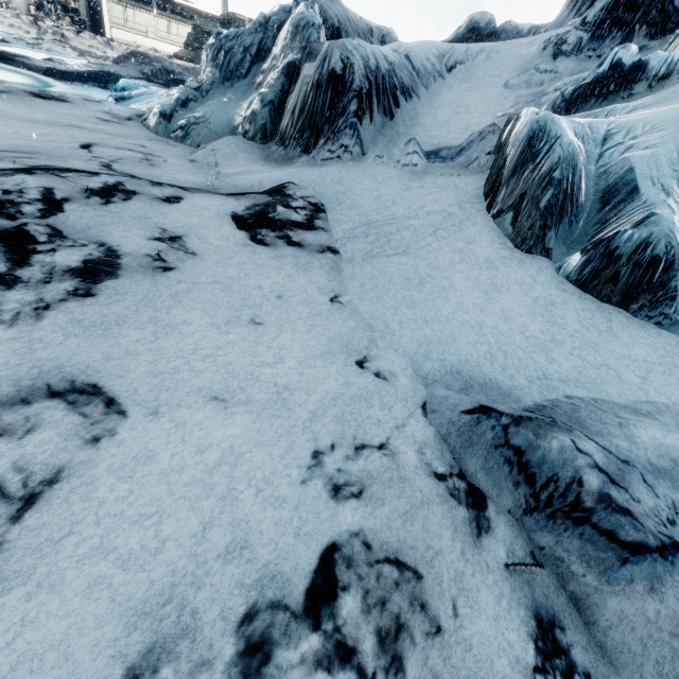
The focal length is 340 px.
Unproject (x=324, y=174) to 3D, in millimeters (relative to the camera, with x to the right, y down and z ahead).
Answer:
(-339, -3631, 7473)

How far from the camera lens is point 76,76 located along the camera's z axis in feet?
49.4

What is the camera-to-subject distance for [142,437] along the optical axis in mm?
2410

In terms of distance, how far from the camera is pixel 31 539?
5.98 feet

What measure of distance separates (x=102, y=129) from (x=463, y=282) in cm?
1100

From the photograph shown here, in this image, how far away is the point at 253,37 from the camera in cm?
1106

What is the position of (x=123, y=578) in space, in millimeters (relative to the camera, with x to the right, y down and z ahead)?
(-1141, 1265, 1795)

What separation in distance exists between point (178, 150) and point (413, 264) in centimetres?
842

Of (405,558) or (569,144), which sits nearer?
(405,558)

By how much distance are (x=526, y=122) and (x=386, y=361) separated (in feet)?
15.6

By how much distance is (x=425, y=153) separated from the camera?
789 centimetres

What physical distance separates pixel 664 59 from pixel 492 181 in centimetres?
473

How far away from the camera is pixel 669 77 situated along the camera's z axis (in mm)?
6809

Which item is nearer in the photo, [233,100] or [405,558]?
[405,558]

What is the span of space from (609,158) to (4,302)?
8.06 meters

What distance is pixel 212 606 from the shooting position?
1771 millimetres

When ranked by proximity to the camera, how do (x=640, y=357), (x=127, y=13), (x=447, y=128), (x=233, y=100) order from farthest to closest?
(x=127, y=13) > (x=233, y=100) > (x=447, y=128) > (x=640, y=357)

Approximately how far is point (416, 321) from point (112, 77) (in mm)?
19829

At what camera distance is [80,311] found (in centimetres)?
319

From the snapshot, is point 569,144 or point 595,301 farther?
point 569,144

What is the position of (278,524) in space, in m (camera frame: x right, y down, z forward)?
(-0.39, 1.17, 2.15)

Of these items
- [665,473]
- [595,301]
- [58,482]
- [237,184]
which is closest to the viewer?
[58,482]

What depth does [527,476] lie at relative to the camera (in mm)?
2686
